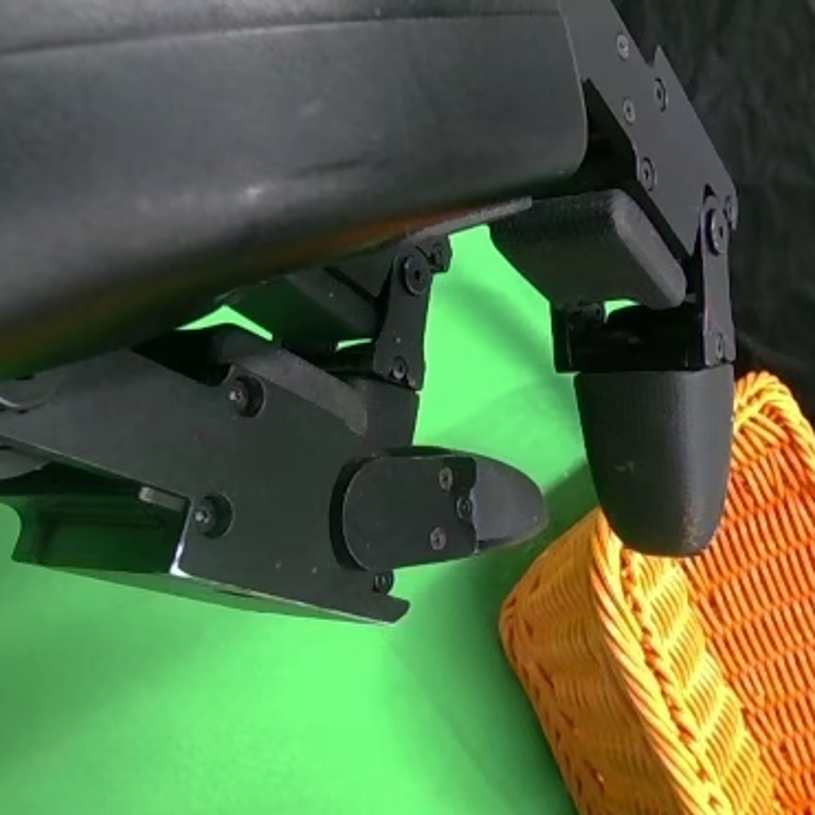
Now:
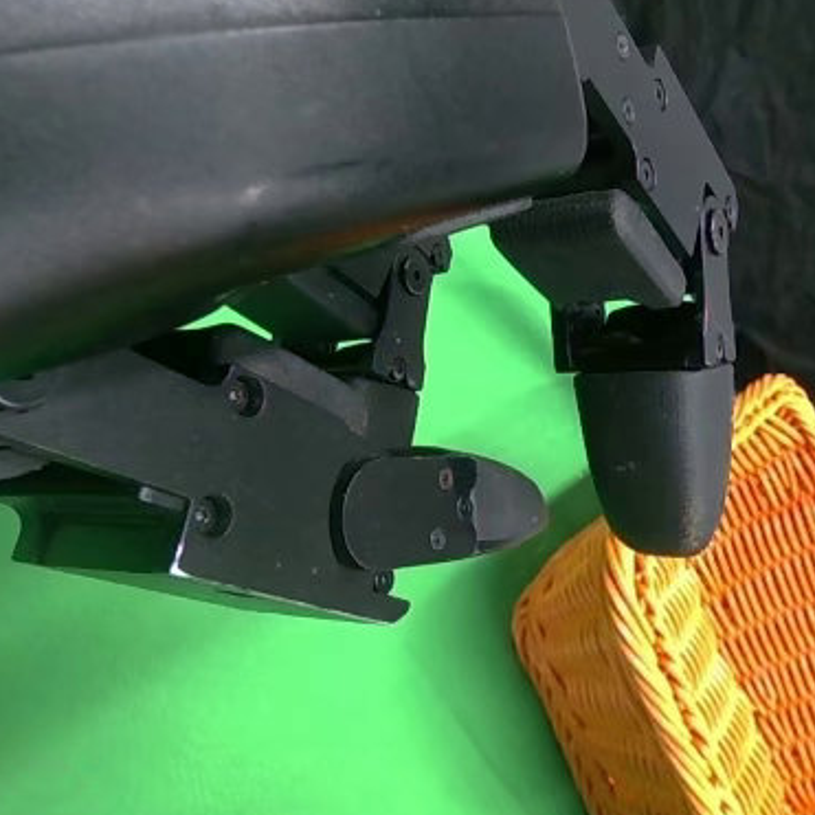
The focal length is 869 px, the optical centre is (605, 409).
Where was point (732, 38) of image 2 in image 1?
[713, 39]
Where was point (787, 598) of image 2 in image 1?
[774, 595]
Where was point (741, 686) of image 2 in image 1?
[729, 683]
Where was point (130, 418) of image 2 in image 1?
on the gripper
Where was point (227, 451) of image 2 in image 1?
on the gripper
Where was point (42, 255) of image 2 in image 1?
on the gripper
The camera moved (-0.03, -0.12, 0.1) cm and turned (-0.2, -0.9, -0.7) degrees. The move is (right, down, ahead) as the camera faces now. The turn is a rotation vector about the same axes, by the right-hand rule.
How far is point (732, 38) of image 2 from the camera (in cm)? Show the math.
In image 1: (713, 39)
Lens distortion: small
With the camera's turn undone = (713, 39) rotated by (0.2, 0.9, 0.7) degrees = (732, 36)
Disparity in y = 36 − 38 = -2 px, too small to triangulate
Depth ≈ 73.4 cm
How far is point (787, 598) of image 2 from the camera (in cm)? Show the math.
In image 1: (774, 595)
Lens distortion: small
With the camera's turn undone = (774, 595) rotated by (0.2, 0.9, 0.7) degrees = (786, 595)
Disparity in y = 595 − 598 = -3 px, too small to triangulate
Depth ≈ 42.4 cm
